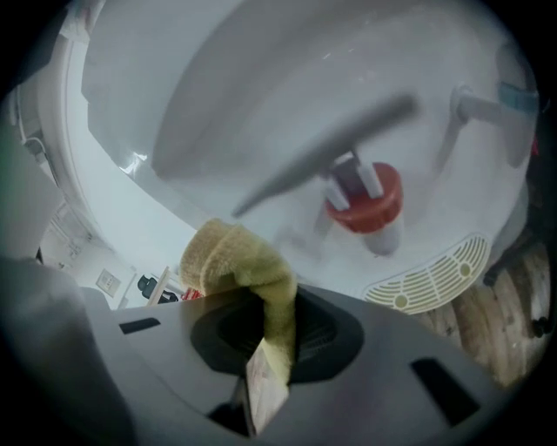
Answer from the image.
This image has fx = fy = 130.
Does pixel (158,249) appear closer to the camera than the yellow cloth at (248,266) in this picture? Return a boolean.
false

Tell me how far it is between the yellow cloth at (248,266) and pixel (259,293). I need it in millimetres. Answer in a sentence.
The vector from the yellow cloth at (248,266) to pixel (259,293) has a length of 21 millimetres.

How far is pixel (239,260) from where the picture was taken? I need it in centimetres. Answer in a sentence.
Along the camera's viewing axis, pixel (239,260) is 8.0 centimetres out.

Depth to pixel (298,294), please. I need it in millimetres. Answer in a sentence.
The range from the camera to pixel (298,294) is 87 millimetres.

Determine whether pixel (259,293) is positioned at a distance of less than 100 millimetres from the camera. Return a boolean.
true

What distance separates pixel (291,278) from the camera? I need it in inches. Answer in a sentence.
Looking through the camera, pixel (291,278) is about 3.4 inches away.

